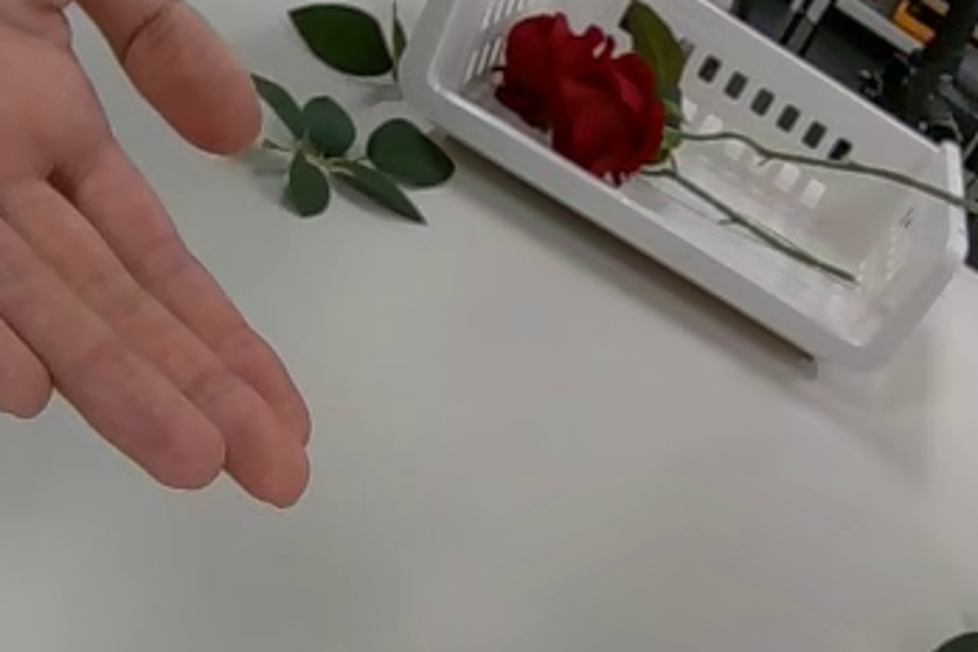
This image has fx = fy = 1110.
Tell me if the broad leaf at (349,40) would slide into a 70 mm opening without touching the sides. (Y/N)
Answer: Y
